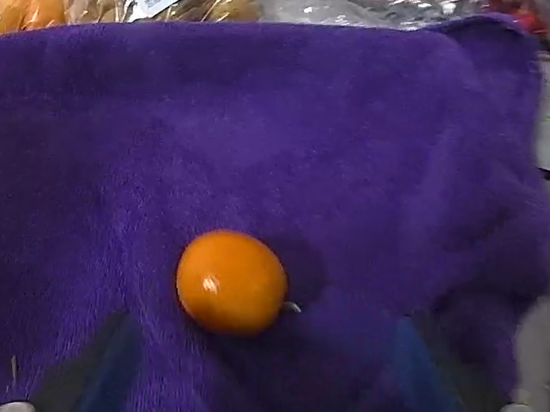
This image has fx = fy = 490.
the smooth orange fruit at pixel (229,281) physical width = 3 cm
estimated depth of the smooth orange fruit at pixel (229,281) = 14 cm
the purple towel at pixel (44,174) camera depth = 20 cm
